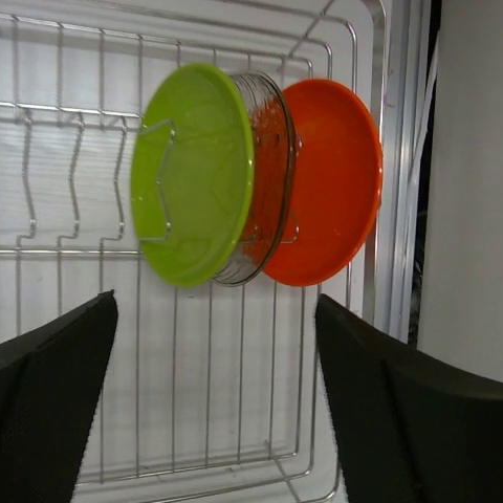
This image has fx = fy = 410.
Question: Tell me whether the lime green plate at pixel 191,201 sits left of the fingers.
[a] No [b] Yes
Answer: [b] Yes

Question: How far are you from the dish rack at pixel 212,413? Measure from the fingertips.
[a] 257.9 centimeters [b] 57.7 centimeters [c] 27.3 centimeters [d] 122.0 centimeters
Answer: [c] 27.3 centimeters

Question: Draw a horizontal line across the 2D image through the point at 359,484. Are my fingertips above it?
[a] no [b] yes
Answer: [b] yes

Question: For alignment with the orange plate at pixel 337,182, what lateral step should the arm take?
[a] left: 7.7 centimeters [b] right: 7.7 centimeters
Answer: [b] right: 7.7 centimeters

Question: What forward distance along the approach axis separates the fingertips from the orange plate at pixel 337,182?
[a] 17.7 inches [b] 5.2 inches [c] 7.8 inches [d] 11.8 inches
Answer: [b] 5.2 inches

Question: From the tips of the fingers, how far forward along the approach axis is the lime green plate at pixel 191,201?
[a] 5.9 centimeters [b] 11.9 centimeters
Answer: [b] 11.9 centimeters

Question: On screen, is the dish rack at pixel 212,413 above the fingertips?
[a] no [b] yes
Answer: [a] no

